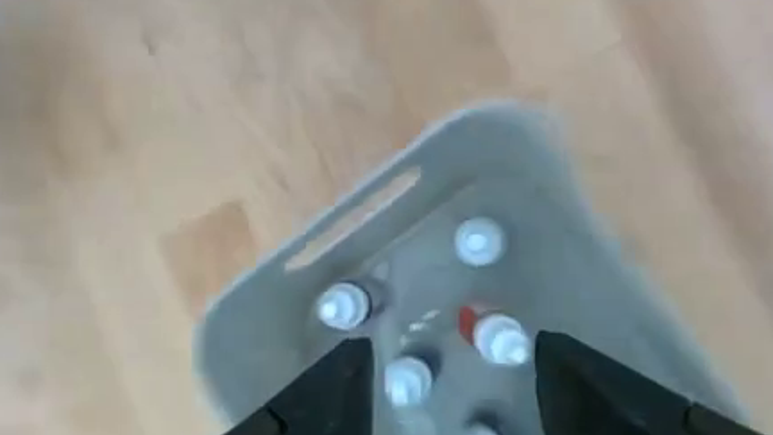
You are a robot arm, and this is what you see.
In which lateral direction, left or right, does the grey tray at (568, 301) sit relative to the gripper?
right

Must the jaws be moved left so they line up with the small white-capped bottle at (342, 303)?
yes

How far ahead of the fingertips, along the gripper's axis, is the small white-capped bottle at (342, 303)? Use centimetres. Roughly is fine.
11 centimetres

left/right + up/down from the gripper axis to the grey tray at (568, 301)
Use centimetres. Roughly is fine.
right 6 centimetres, down 5 centimetres

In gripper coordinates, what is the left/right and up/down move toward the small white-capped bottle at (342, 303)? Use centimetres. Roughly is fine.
left 3 centimetres, down 4 centimetres

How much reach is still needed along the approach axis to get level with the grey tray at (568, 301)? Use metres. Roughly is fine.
0.13 metres

